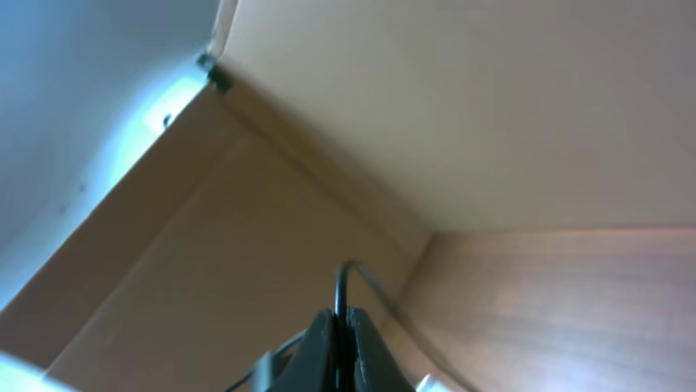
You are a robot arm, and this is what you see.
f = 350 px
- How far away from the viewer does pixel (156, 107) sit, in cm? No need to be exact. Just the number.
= 213
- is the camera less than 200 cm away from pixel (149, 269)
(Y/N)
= Y
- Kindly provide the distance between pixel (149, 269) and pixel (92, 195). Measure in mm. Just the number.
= 1555
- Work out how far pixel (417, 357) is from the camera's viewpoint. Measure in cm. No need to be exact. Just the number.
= 79
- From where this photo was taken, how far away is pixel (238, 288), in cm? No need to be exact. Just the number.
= 85
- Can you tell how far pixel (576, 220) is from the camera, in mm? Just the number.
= 660
